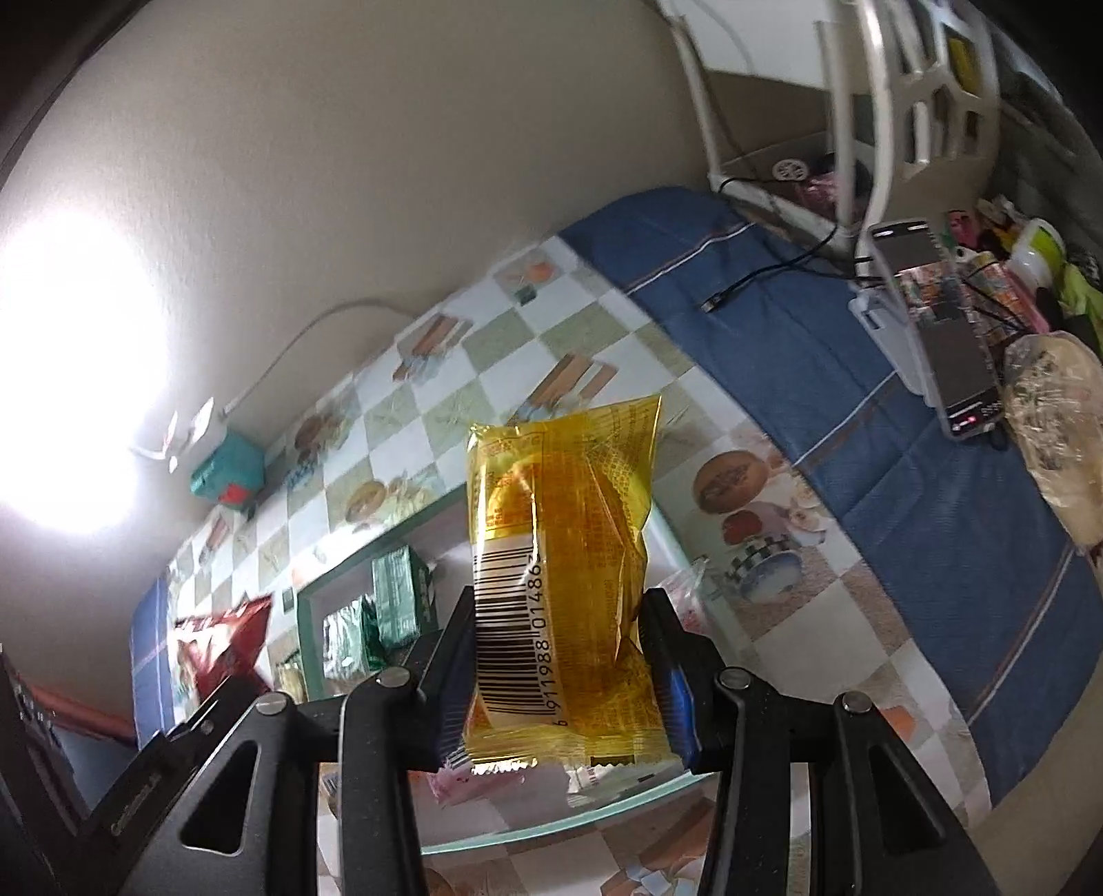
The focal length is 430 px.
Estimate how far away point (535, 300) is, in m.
0.391
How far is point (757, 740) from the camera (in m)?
0.055
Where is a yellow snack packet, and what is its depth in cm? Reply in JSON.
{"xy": [557, 493], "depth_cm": 10.6}
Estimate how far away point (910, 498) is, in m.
0.204
